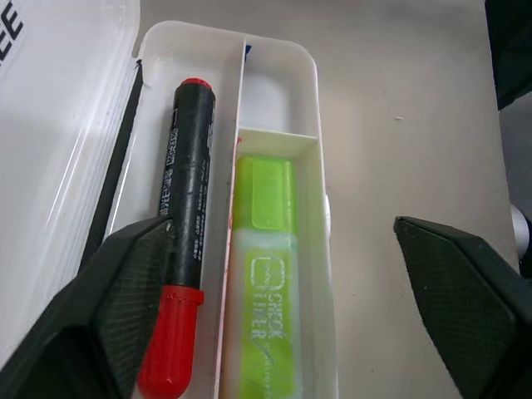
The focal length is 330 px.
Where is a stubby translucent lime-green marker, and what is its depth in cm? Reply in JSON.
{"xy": [261, 336], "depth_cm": 12.3}
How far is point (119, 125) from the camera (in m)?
0.15
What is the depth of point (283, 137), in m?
0.15
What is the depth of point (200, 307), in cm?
12.8
